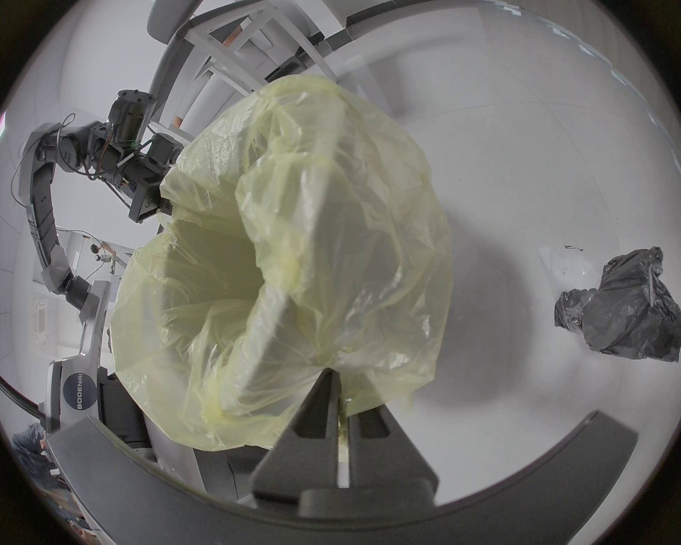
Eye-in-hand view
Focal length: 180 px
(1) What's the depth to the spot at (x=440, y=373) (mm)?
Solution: about 204 millimeters
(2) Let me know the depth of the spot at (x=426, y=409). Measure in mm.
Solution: about 199 millimeters
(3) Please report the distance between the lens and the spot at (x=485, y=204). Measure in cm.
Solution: about 20.7 centimeters
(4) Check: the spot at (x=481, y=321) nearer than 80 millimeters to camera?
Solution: nope
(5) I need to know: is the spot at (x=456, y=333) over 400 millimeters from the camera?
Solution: nope
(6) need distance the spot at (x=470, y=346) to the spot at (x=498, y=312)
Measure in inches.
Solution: about 2.2 inches
